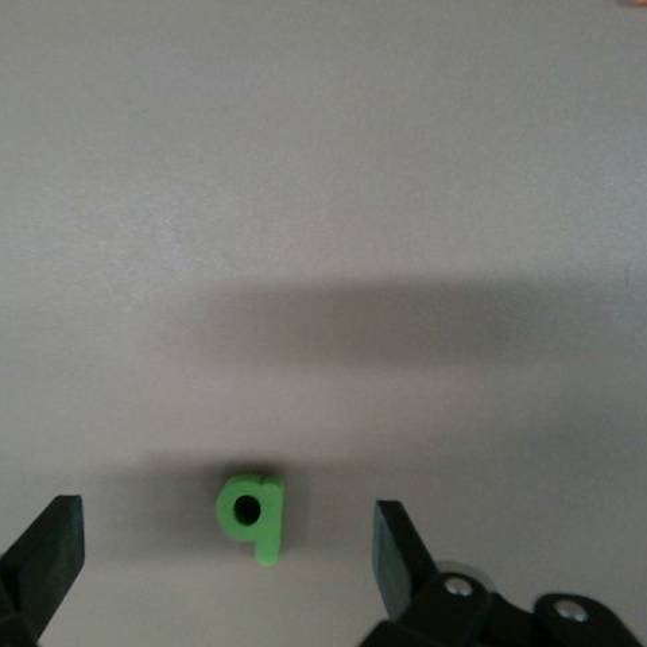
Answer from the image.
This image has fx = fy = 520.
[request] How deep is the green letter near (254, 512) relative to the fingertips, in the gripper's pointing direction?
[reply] 3.6 cm.
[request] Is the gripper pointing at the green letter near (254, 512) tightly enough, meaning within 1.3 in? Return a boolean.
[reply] True
